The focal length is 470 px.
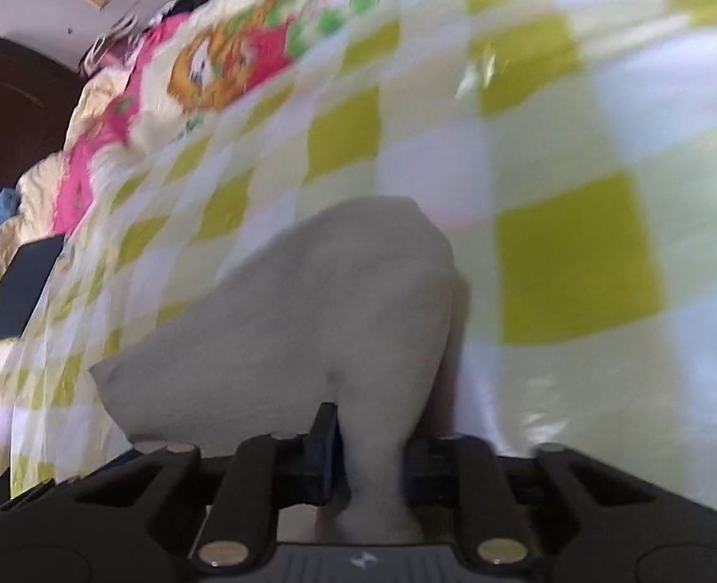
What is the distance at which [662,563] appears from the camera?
4.7cm

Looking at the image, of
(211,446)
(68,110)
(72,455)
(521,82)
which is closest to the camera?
(211,446)

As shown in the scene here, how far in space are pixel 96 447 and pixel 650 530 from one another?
13.47 inches

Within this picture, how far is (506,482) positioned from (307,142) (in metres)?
0.25

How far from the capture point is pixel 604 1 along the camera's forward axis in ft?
0.59

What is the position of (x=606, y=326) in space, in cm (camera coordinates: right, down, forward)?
(7.3, 1.0, 12.6)

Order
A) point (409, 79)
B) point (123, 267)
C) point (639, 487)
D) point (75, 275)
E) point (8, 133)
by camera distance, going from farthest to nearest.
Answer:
point (8, 133) > point (75, 275) > point (123, 267) > point (409, 79) > point (639, 487)

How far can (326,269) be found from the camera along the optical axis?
0.487 ft

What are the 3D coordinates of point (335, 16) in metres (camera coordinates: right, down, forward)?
(-0.020, -0.244, 0.371)

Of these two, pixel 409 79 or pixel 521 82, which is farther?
pixel 409 79

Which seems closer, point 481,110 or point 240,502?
point 240,502

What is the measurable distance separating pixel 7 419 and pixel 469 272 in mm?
643

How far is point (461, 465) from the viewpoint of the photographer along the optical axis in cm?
8.3

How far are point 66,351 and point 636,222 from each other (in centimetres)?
50.1

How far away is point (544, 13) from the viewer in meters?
0.20

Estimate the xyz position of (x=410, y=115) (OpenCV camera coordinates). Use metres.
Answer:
(0.027, -0.090, 0.229)

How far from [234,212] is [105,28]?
182.4 centimetres

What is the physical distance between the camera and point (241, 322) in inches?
6.59

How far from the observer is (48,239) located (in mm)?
785

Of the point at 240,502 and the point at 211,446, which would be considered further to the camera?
the point at 211,446

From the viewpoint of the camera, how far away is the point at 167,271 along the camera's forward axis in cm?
31.3

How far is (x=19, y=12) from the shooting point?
3.844 feet
